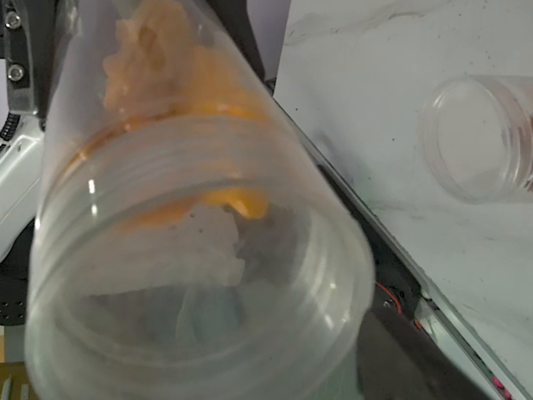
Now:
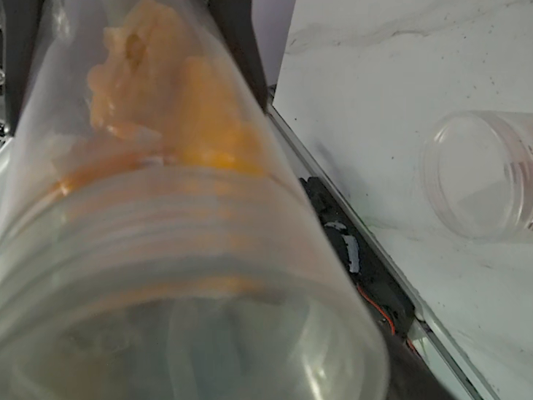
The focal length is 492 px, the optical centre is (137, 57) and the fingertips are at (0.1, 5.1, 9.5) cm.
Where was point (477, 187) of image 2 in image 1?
[481, 167]
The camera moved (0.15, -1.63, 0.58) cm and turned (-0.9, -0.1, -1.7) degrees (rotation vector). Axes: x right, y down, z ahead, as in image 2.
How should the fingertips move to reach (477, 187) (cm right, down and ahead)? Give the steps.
Match in image 1: (481, 167)
Lens distortion: small, but non-square pixels can throw off triangulation
Estimated depth: about 25.6 cm
Right of the camera: about 17.8 cm
Down from the camera: about 6.3 cm
From the fingertips = (right, down, depth) - fingertips = (17.8, 6.3, 25.6) - (0.1, 5.1, 9.5) = (17.7, 1.2, 16.1) cm
Would the fingertips close on that exact spot? no
